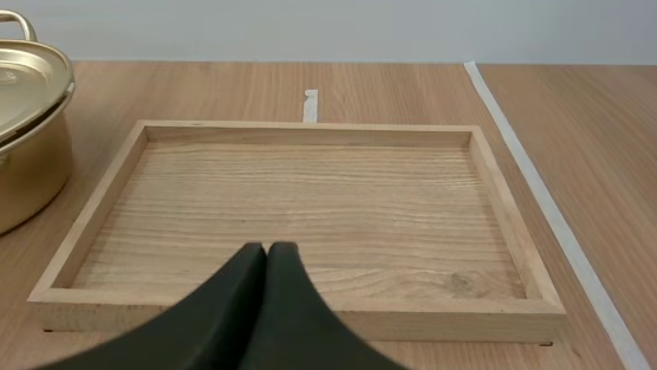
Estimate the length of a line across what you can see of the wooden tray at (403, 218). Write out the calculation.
Real size ≈ 25.9 cm
Edges: (74, 226), (528, 235)
Apparent size = √((528 - 74)² + (235 - 226)²) = 454 px
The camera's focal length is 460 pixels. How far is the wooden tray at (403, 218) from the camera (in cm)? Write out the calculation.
Distance = focal length · real size / apparent size = 460 · 25.9 / 454 = 26.2 cm
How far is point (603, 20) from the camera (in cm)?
44.9
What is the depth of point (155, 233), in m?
0.28
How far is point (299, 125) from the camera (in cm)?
34.4
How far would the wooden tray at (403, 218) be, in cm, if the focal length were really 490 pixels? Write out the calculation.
Distance = focal length · real size / apparent size = 490 · 25.9 / 454 = 28.0 cm
